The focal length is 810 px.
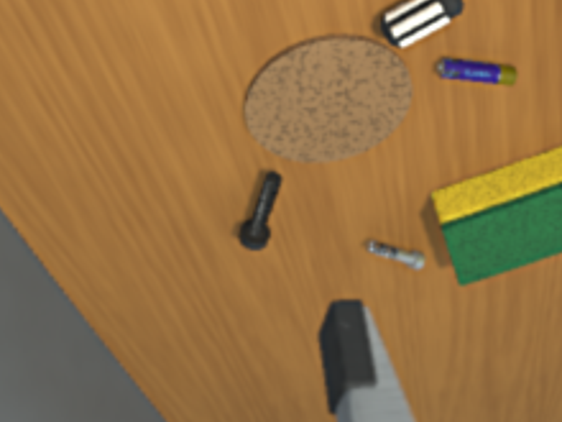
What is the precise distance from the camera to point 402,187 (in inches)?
19.37

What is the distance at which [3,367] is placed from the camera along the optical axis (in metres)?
0.912

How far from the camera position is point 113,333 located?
1.923ft

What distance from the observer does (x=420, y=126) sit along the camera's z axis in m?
0.451

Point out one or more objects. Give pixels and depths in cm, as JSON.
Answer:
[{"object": "battery", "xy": [476, 70], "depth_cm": 41.0}, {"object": "coaster", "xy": [328, 98], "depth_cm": 41.8}]

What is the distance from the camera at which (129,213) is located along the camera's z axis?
477 millimetres

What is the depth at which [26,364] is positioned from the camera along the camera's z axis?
980 millimetres

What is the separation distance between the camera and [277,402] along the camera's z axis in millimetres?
714
